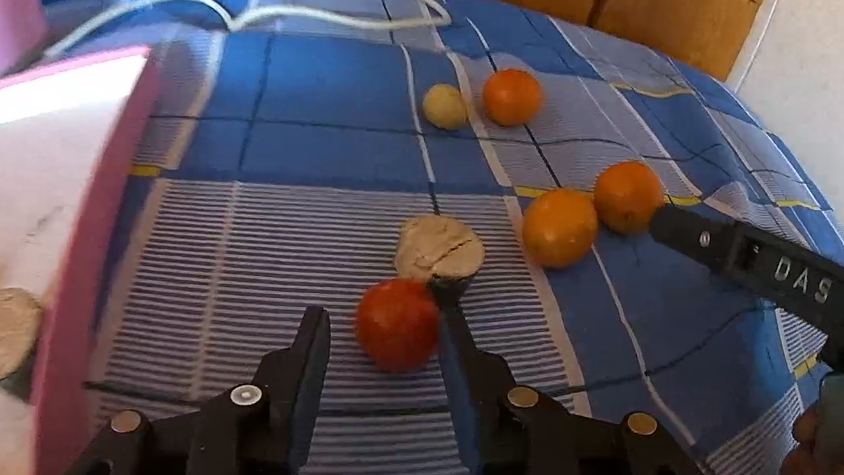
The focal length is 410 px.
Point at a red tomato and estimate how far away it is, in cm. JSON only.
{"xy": [396, 325], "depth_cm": 12.0}
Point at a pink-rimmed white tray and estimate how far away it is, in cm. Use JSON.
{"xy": [74, 228], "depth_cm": 10.7}
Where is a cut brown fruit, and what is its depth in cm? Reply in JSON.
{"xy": [439, 248], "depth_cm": 14.3}
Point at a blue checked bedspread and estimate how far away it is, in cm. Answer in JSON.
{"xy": [320, 94], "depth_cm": 24.1}
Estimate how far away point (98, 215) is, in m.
0.13
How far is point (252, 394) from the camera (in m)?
0.07
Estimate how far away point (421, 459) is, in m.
0.11
